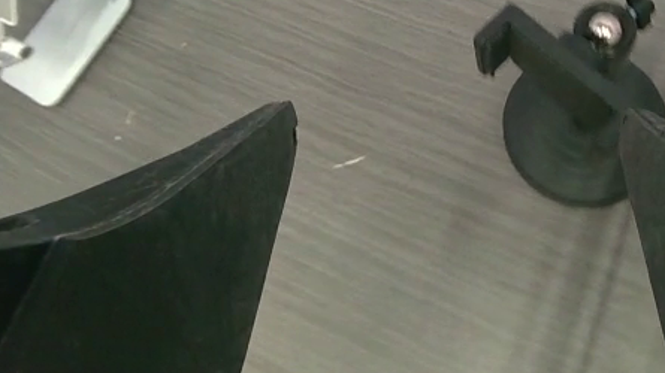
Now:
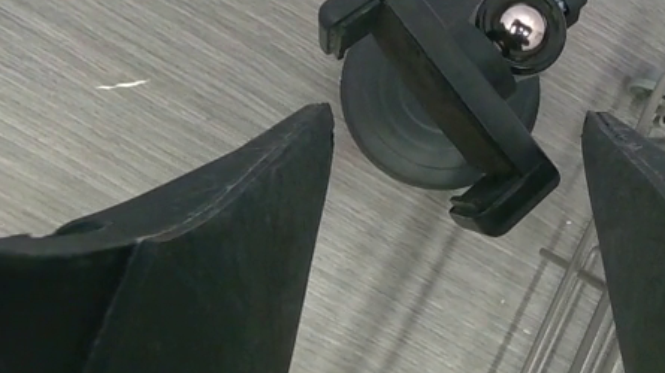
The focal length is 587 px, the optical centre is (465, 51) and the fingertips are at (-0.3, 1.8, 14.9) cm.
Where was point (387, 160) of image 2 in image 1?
[552, 187]
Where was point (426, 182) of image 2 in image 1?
[586, 201]
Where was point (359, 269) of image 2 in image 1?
[545, 282]
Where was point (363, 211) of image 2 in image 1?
[539, 233]
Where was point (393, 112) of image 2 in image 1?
[549, 146]
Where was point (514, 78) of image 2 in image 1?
[609, 63]
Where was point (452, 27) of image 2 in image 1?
[561, 37]
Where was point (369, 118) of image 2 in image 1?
[530, 154]
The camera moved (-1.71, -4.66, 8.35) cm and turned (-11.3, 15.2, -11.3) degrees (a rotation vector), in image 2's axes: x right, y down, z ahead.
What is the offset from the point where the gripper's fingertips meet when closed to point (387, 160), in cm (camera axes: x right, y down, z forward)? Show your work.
In image 1: (552, 187)
Lens distortion: small
Corrected for the turn = (552, 187) rotated by (11.3, -15.2, 11.3) degrees = (379, 68)
Parallax in y = 68 - 160 = -92 px
Pixels from centre = 68 - 51 = 17 px
Depth = (focal length * move down - pixels from centre * move ahead) / parallax = (587 * (-4.66) - 17 * 8.35) / (-92) = (-2735.42 - 141.95) / (-92) = -2877.37 / (-92) = 31.3 cm
Right of the camera = (x - centre x) * depth / focal length = (387 - 465) * 31.3 / 587 = -4.2 cm
Down from the camera = (y - centre y) * depth / focal length = (160 - 51) * 31.3 / 587 = 5.8 cm
From the fingertips = (right, down, depth) - fingertips = (-4.2, 5.8, 31.3) - (-0.3, 1.8, 14.9) = (-3.9, 4.0, 16.4) cm
Between the fingers? no
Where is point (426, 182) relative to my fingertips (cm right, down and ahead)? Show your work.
In image 1: (586, 201)
Lens distortion: small
Corrected for the turn = (586, 201) rotated by (11.3, -15.2, 11.3) degrees = (409, 86)
Parallax in y = 86 - 182 = -96 px
Pixels from centre = 86 - 51 = 35 px
Depth = (focal length * move down - pixels from centre * move ahead) / parallax = (587 * (-4.66) - 35 * 8.35) / (-96) = (-2735.42 - 292.25) / (-96) = -3027.67 / (-96) = 31.5 cm
Right of the camera = (x - centre x) * depth / focal length = (426 - 465) * 31.5 / 587 = -2.1 cm
Down from the camera = (y - centre y) * depth / focal length = (182 - 51) * 31.5 / 587 = 7.0 cm
From the fingertips = (right, down, depth) - fingertips = (-2.1, 7.0, 31.5) - (-0.3, 1.8, 14.9) = (-1.8, 5.2, 16.6) cm
Between the fingers? no
